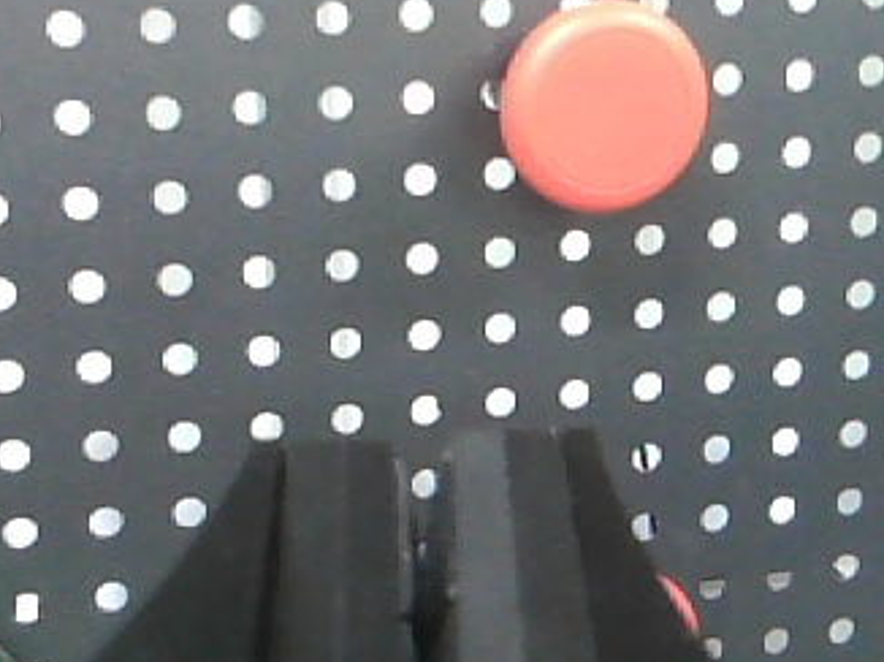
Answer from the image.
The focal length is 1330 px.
**Question:** How much distance separates the camera from the red button at x=603, y=120?
Options: 0.25m | 0.43m | 0.08m | 0.14m
**Answer:** 0.25m

**Question:** The red button at x=603, y=120 less wide than 0.018m?
Options: Yes | No
**Answer:** No

